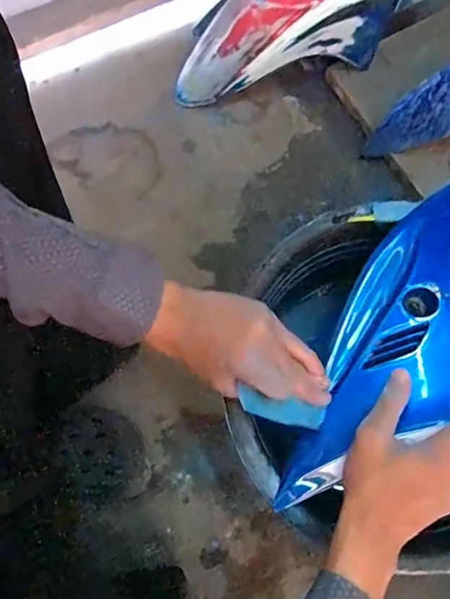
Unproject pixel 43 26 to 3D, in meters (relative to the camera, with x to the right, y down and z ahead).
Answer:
(-0.259, -0.390, 0.734)

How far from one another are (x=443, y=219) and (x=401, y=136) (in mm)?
291

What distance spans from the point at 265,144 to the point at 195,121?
0.380 ft

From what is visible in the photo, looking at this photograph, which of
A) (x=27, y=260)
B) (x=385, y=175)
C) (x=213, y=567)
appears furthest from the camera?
(x=385, y=175)

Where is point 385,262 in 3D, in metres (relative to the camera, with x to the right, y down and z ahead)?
(0.151, -0.034, 0.463)

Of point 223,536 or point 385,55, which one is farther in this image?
point 385,55

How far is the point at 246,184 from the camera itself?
780 millimetres

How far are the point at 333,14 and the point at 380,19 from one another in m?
0.07

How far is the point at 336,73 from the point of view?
803 mm

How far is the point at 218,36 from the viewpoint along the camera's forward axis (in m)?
0.74

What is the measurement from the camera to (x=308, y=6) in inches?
27.80

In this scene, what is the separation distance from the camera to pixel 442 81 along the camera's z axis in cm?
63.9

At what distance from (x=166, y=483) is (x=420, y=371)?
39.4 centimetres

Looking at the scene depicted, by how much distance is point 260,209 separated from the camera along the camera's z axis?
768 millimetres

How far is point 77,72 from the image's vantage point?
82.6 cm

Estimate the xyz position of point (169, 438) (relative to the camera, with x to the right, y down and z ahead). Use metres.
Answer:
(-0.074, 0.189, 0.677)

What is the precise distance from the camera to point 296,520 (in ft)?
2.15

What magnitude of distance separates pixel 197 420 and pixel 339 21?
595 millimetres

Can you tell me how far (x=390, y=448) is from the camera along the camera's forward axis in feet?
1.23

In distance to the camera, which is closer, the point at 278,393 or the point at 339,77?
the point at 278,393

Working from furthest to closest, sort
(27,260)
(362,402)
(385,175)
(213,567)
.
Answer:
1. (385,175)
2. (213,567)
3. (362,402)
4. (27,260)

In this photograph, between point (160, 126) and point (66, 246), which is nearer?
point (66, 246)

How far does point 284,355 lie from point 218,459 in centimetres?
32.8
